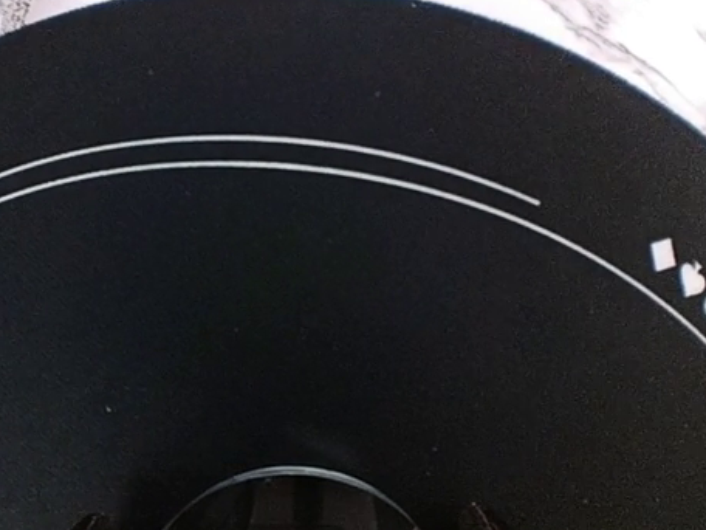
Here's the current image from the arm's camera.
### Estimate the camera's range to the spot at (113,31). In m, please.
~0.117 m

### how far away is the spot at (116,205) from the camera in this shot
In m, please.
~0.107 m

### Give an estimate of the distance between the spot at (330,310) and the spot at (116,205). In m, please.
~0.051 m

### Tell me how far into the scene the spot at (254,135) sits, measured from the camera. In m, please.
~0.113 m

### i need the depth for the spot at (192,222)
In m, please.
~0.107 m

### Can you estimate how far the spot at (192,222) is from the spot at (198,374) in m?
~0.031 m

